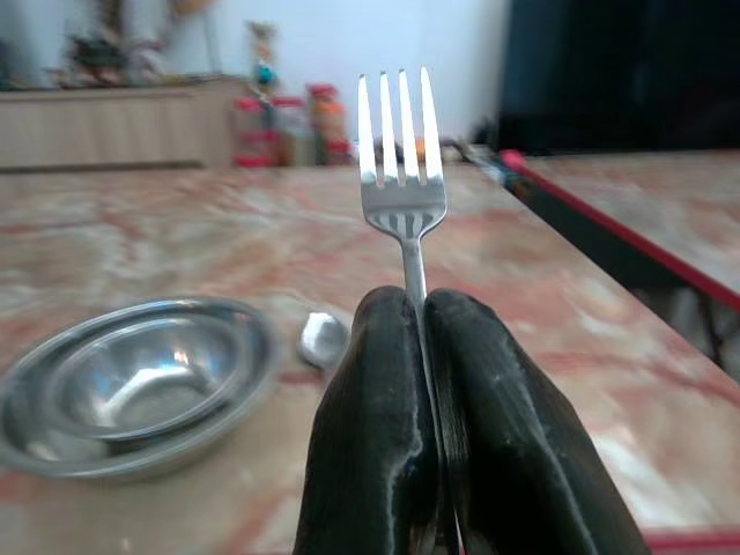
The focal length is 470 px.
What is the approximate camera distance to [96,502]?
0.24 meters

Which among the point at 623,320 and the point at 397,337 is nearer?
the point at 397,337

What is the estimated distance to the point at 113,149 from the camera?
1.01m

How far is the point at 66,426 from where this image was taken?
0.835ft

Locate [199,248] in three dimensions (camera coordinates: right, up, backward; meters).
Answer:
(-0.208, 0.028, -0.566)

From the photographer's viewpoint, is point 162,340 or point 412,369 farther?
point 162,340

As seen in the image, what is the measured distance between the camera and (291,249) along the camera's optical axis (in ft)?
1.83

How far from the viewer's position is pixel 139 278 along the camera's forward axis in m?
0.49

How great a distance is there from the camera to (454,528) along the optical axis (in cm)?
6.9

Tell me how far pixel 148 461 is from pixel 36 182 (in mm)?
867

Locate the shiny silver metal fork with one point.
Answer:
(404, 201)

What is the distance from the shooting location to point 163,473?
25.3 centimetres

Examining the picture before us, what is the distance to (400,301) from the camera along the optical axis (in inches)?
3.40

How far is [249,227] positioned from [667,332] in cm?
49.5

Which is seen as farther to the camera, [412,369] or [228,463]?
[228,463]

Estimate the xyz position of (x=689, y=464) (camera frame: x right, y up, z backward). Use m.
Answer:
(0.182, -0.110, -0.264)

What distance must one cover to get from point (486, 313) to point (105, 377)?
299 millimetres

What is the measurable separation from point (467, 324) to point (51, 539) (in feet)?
0.85
